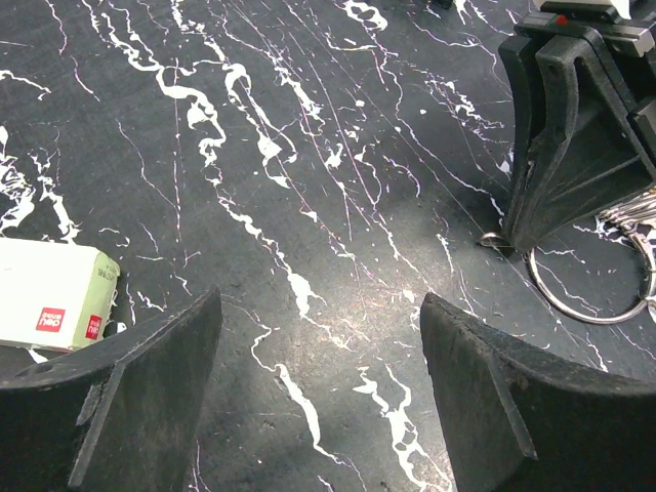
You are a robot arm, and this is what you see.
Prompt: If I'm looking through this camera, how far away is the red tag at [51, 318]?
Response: Approximately 0.21 metres.

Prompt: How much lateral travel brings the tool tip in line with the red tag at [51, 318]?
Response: Estimate: 0.14 metres left.

